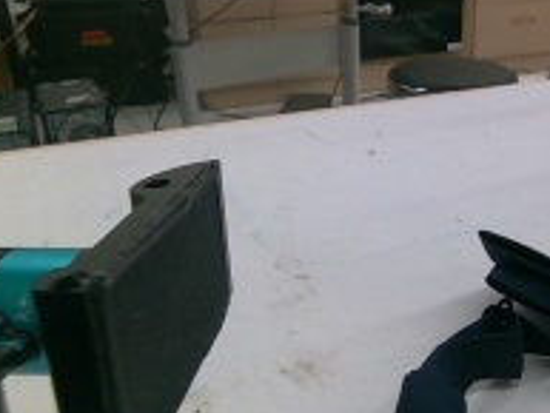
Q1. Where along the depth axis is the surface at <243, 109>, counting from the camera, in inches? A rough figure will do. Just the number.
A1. 105

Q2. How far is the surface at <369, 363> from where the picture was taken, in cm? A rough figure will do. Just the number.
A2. 20

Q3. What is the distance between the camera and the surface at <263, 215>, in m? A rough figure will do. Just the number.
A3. 0.31

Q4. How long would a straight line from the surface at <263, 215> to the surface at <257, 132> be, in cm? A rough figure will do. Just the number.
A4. 13

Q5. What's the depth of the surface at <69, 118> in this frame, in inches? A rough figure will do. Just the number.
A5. 64

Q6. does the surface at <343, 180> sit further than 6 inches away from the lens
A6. Yes

